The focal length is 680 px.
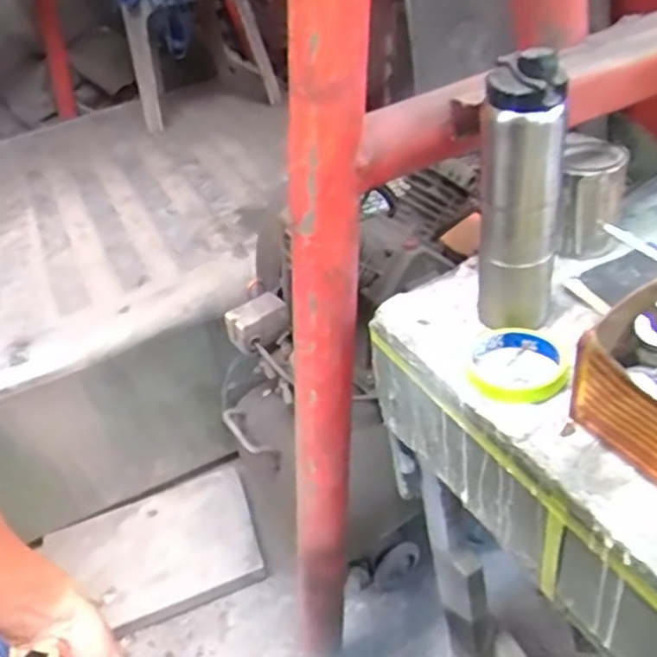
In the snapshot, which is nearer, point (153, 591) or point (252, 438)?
point (252, 438)

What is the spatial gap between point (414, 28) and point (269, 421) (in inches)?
53.56

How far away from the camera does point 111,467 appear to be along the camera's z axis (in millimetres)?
1438

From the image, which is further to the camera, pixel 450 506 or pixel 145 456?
pixel 145 456

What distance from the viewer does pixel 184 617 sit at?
1.31 m

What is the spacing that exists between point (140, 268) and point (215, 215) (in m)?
0.22

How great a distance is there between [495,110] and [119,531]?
1.20 m

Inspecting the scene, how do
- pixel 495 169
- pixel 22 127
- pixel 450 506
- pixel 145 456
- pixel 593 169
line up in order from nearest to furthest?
pixel 495 169 → pixel 593 169 → pixel 450 506 → pixel 145 456 → pixel 22 127

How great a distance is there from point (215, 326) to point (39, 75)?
163.7 centimetres

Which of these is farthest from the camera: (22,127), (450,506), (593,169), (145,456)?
(22,127)

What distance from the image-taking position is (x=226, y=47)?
2.50 meters

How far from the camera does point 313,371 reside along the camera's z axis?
0.80m

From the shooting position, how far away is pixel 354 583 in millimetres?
1293

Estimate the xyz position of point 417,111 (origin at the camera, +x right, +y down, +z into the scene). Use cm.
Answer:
(8.9, -21.6, 67.7)

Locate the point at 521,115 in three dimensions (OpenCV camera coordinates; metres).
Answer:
(0.153, -0.169, 0.540)

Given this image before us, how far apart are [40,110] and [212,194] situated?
3.977ft

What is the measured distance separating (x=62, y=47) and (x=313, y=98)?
7.026 feet

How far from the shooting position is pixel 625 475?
1.698ft

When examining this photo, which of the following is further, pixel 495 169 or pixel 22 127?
pixel 22 127

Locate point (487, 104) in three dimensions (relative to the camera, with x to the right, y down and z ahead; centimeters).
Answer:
(12.8, -18.1, 55.0)

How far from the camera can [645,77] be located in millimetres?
656

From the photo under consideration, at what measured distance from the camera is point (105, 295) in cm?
140.5

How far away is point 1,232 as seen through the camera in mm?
1678
